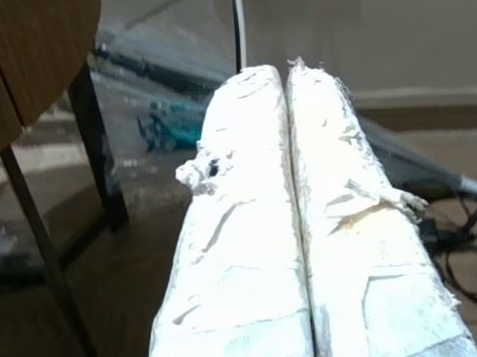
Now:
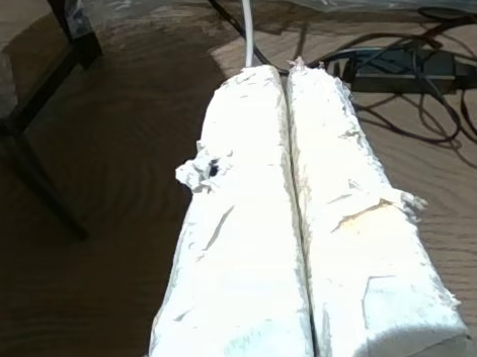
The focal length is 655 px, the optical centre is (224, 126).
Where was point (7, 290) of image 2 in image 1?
out of view
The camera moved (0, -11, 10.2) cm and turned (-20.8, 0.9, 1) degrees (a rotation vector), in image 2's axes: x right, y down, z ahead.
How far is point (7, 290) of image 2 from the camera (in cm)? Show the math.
Same point in image 1: out of view, so can't triangulate
Depth ≈ 70.0 cm
